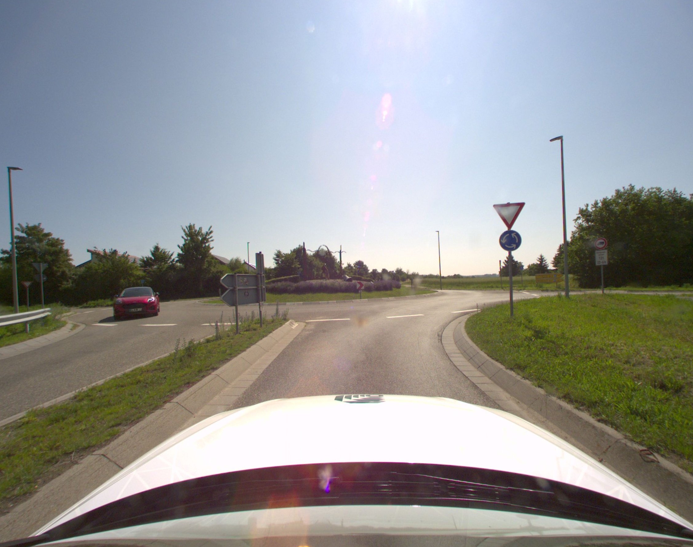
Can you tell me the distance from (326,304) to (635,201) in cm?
4411

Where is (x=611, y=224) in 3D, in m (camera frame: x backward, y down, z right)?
(-38.57, -6.40, 35.05)

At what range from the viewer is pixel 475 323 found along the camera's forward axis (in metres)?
7.81

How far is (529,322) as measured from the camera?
7.50 meters

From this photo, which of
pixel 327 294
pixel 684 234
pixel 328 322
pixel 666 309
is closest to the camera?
pixel 328 322

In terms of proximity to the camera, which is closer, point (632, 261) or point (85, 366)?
point (85, 366)

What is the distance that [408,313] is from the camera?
1243 centimetres

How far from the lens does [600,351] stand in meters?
4.78

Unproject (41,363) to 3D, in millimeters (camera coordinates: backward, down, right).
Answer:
(-6486, 1890, -6470)

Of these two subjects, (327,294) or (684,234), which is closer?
(327,294)

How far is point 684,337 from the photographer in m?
5.51

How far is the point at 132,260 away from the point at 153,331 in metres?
43.0

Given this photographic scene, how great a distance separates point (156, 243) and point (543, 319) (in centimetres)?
4858

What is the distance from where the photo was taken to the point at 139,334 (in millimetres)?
9970

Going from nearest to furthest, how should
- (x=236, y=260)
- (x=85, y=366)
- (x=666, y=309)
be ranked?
(x=85, y=366)
(x=666, y=309)
(x=236, y=260)

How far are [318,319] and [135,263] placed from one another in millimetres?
44848

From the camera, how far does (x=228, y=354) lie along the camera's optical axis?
561 cm

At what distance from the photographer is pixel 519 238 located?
327 inches

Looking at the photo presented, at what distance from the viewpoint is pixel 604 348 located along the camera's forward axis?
4.71 m

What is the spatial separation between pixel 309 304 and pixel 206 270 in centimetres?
3495

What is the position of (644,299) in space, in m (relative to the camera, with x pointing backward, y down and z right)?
(-16.82, 1.54, 17.32)

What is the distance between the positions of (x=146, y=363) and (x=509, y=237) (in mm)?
9265

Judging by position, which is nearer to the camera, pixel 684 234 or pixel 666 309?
pixel 666 309
